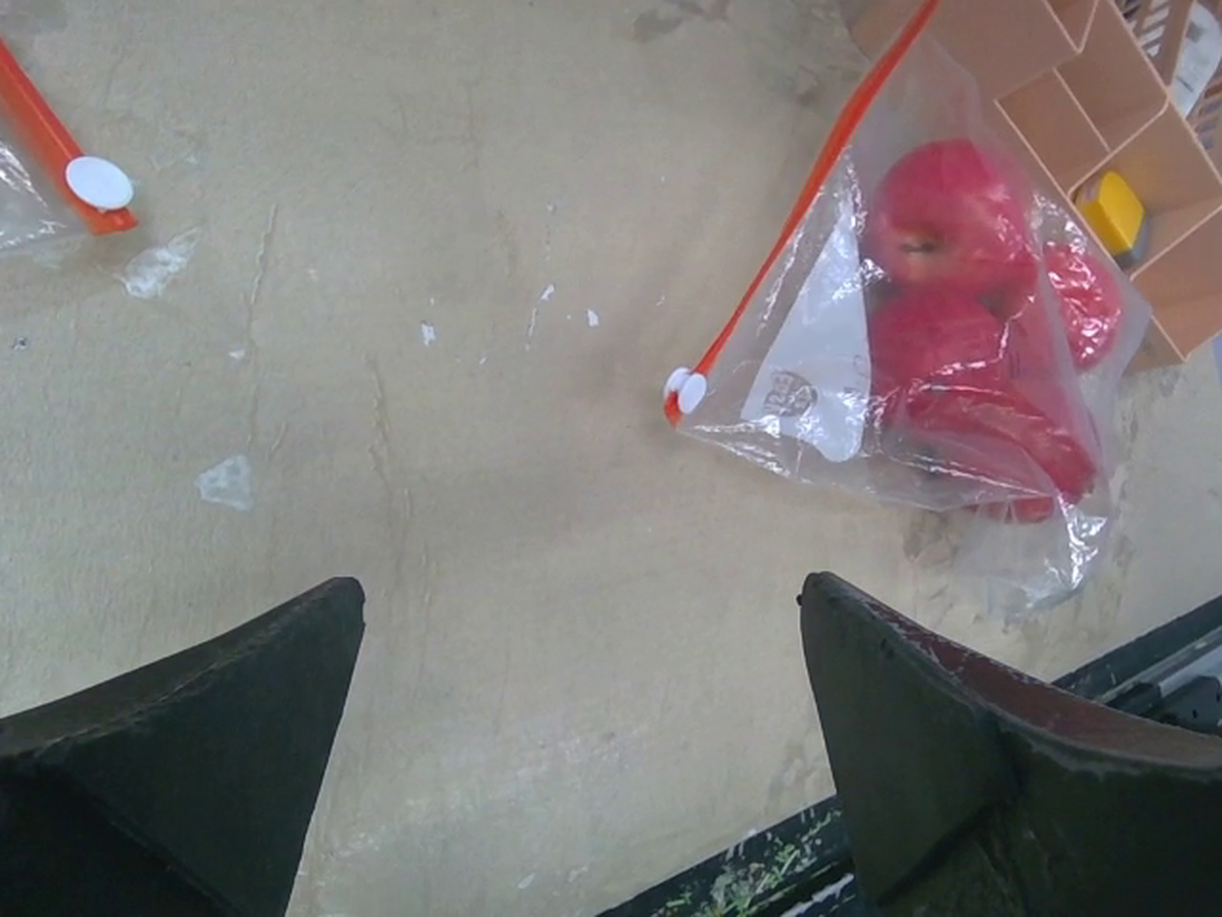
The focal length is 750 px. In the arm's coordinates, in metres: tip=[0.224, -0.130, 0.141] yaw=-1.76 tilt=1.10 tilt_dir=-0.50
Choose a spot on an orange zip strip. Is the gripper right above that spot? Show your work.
Orange zip strip: at (854, 109)
Spot straight below the gripper: (403, 594)
Error right in the picture ≈ 0.172 m
Error up in the picture ≈ 0.212 m
Picture right, in the arm's axes = (cos(yaw), sin(yaw)) = (cos(-1.76), sin(-1.76)) = (-0.188, -0.982)
Picture up, in the arm's axes = (-sin(yaw), cos(yaw)) = (0.982, -0.188)
Move = error right × picture right + error up × picture up = 0.172 × (-0.188, -0.982) + 0.212 × (0.982, -0.188) = (0.176, -0.209) m
Goal = tip + move = (0.224, -0.130) + (0.176, -0.209) = (0.400, -0.339) m
Length of the move = √(0.176² + (-0.209)²) = 0.273 m
Lined up (within 0.02 m)? 0.273 ≥ 0.02, so no
